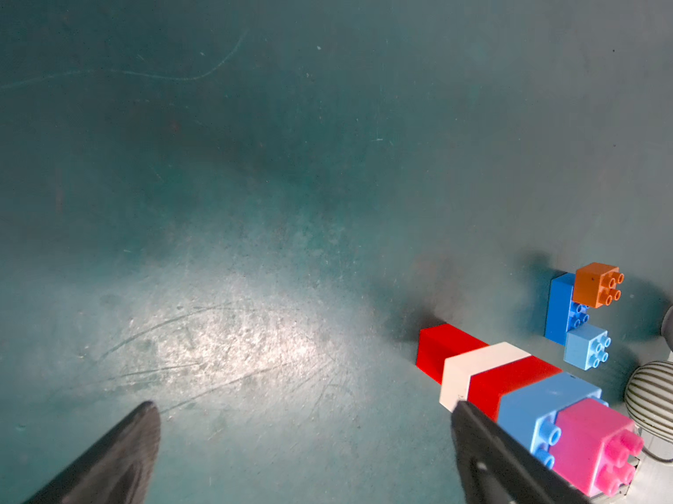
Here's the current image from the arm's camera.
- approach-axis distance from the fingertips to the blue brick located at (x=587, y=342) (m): 0.155
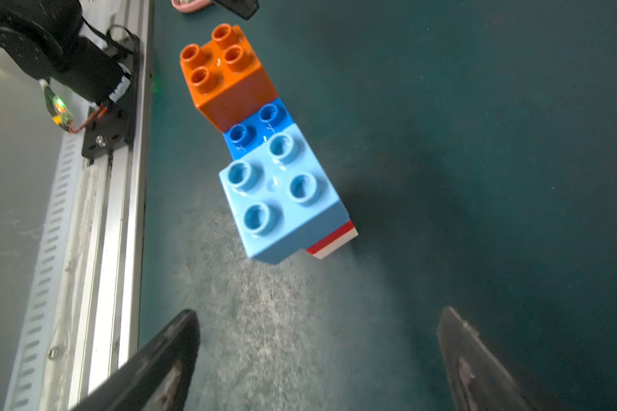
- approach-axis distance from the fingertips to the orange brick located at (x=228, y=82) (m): 0.057
